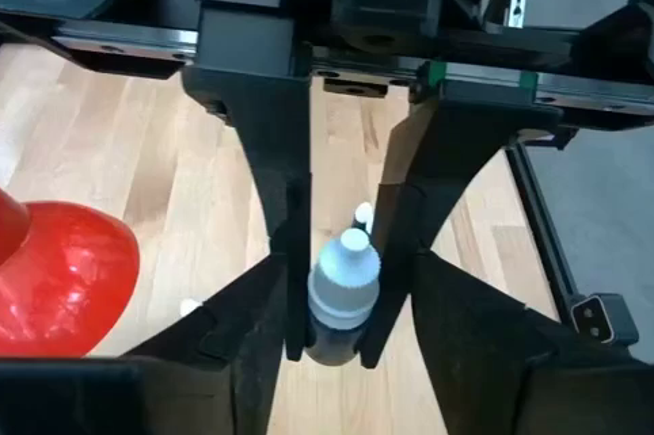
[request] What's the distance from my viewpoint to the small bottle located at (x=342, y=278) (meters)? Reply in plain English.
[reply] The small bottle located at (x=342, y=278) has a depth from the camera of 0.11 meters.
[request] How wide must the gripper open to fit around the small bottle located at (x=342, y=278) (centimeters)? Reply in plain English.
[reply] The breadth of the small bottle located at (x=342, y=278) is about 2 centimeters.
